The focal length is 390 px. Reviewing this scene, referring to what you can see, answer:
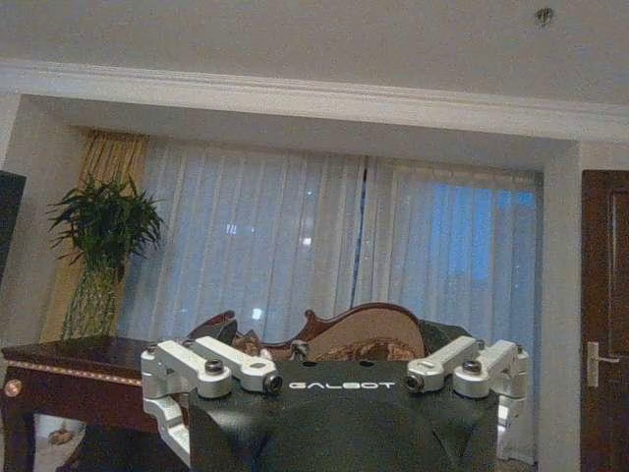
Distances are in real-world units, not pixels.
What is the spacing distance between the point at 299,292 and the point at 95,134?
2437 mm

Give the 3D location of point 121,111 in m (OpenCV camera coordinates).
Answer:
(-1.473, -0.993, 2.985)

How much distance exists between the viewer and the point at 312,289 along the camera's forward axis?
11.036 ft

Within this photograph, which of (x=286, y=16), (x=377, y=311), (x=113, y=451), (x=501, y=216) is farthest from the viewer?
(x=501, y=216)

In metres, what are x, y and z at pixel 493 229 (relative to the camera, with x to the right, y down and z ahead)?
(1.602, -0.079, 3.341)

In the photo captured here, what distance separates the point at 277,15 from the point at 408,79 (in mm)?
924

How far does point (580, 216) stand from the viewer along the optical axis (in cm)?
236.1

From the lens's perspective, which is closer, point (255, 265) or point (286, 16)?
point (286, 16)

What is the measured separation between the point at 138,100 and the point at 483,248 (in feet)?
9.868

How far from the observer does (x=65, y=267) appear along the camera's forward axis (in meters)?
3.378

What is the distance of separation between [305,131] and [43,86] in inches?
78.79

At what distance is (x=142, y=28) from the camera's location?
233.4cm

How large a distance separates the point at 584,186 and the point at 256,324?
2604mm

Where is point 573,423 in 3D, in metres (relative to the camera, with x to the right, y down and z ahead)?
(1.528, 1.073, 2.212)

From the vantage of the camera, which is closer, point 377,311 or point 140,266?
point 377,311

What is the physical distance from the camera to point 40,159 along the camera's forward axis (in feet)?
10.215

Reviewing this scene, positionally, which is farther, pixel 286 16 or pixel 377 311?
pixel 377 311

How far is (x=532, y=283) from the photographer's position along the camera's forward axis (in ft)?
10.539

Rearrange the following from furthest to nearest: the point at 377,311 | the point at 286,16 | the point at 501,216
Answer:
the point at 501,216 → the point at 377,311 → the point at 286,16

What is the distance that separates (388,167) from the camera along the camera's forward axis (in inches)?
138.42

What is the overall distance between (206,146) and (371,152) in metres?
1.570

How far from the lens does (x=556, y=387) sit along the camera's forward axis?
7.943ft

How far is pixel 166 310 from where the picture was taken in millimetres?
3423
